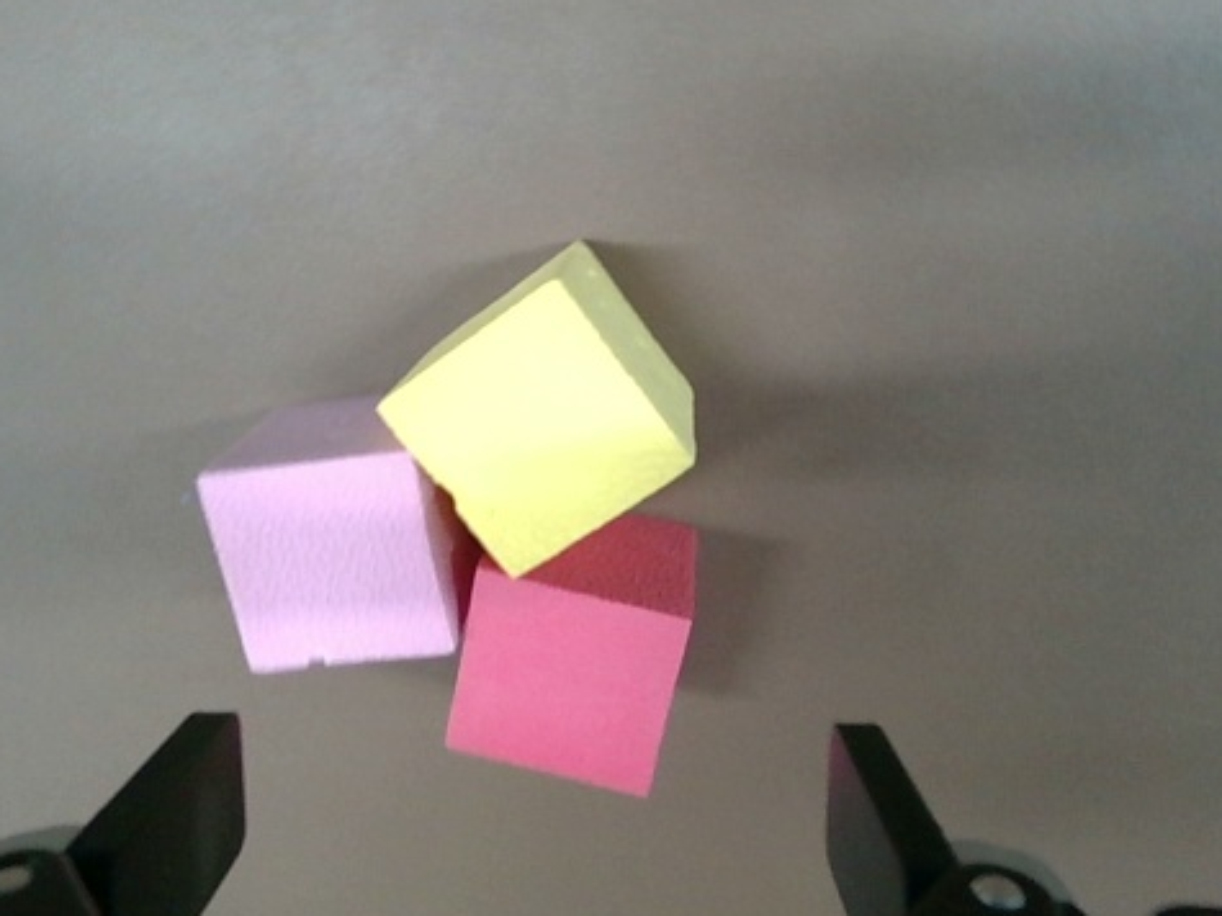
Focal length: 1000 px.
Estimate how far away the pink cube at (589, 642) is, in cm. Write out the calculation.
Real size ≈ 6.0 cm
Edges: (469, 613), (681, 665)
Size in the image = √((681 - 469)² + (665 - 613)²) = 218 px
Distance = focal length × real size / size in the image = 1000 × 6.0 / 218 = 27.5 cm
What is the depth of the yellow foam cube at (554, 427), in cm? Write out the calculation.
Real size ≈ 6.3 cm
Edges: (473, 317), (618, 514)
Size in the image = √((618 - 473)² + (514 - 317)²) = 245 px
Distance = focal length × real size / size in the image = 1000 × 6.3 / 245 = 25.7 cm
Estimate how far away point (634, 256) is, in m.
0.30
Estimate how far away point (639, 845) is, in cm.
36.3
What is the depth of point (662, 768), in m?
0.35
